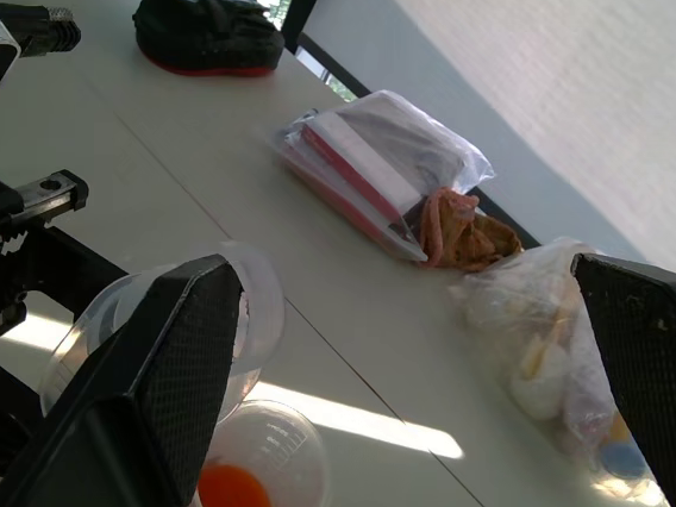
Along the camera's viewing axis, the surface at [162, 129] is 53.3 centimeters out.
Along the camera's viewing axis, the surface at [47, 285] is 17.3 centimeters out.
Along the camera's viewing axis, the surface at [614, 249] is 83.5 centimeters out.
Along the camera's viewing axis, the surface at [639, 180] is 77.7 centimeters out.
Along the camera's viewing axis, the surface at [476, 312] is 52.0 centimeters out.
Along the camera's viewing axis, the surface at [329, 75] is 114.2 centimeters out.
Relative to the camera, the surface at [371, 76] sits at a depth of 107.2 centimeters.
